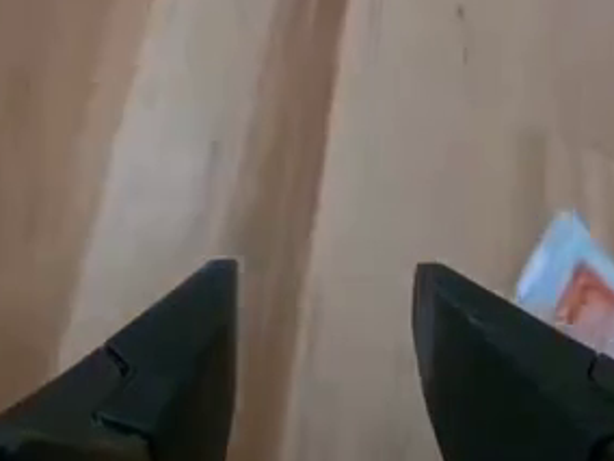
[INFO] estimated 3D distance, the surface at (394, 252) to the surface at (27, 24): 91 mm
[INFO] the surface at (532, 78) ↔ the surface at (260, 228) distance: 88 mm
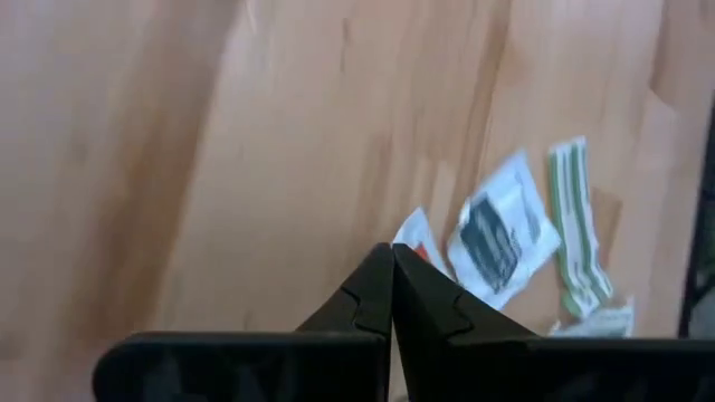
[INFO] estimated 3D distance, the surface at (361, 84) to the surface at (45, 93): 78 mm
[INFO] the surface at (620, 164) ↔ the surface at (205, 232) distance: 215 mm
